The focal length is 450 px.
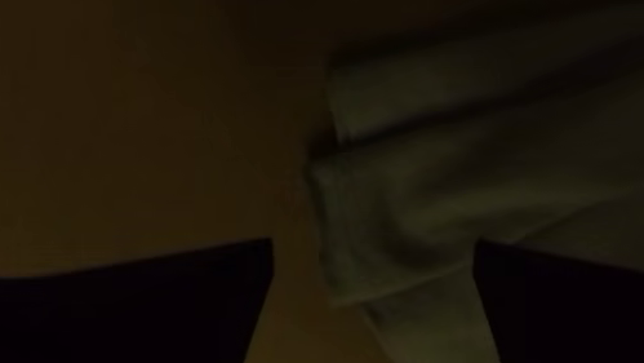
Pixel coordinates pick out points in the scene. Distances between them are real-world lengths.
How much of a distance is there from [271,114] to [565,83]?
125 millimetres

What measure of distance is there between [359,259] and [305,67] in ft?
0.262

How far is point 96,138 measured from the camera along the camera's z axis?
0.181 meters

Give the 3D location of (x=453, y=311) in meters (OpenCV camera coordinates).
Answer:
(0.054, 0.056, 0.177)

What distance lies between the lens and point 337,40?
0.571 feet

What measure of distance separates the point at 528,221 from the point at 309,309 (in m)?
0.098

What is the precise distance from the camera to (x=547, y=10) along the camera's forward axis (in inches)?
6.65

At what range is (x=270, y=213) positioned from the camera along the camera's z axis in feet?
0.590

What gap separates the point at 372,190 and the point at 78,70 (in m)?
0.143

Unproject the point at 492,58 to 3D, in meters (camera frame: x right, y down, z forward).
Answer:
(0.070, -0.050, 0.169)

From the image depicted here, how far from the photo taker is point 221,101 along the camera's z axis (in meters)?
0.178

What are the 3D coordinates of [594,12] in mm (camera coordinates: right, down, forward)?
(123, -75, 165)

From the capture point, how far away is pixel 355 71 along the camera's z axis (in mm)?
174

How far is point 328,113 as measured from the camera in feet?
0.579

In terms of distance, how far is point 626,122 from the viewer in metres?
0.165

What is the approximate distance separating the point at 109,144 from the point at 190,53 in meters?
0.054

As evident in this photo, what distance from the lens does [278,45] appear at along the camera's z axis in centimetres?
17.6

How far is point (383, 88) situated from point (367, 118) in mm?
14
